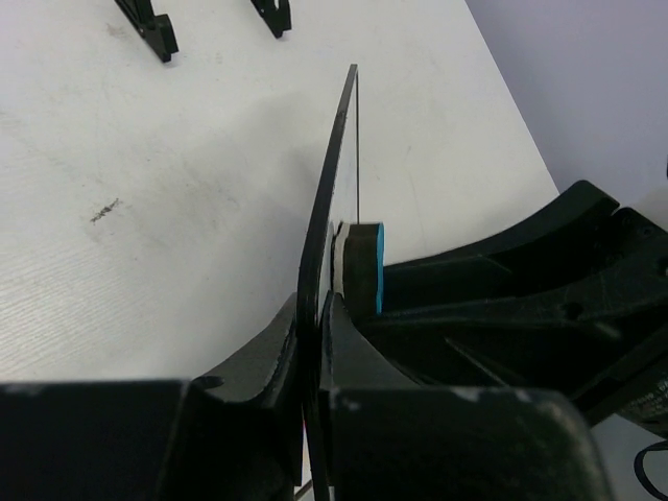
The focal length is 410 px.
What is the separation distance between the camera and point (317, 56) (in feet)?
1.62

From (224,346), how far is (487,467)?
0.35 meters

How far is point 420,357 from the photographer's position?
0.17 meters

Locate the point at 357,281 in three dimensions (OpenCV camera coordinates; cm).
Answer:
(1.0, 1.0, 16.1)

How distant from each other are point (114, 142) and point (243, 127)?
0.12m

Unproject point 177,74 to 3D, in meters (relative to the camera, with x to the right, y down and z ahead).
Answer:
(-0.148, -0.173, 0.391)

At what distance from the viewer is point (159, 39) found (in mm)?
366

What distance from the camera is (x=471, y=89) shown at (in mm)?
661

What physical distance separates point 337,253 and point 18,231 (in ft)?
0.89

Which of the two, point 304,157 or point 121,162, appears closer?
point 121,162

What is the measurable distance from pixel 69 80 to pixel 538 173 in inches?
27.29

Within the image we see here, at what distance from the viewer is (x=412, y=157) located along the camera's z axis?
1.789 ft

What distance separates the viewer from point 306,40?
0.49 m

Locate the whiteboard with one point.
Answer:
(330, 188)

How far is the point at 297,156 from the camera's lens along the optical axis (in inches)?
17.55

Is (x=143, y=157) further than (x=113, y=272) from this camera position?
Yes

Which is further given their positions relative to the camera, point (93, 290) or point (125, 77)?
point (125, 77)

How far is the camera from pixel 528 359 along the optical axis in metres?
0.16
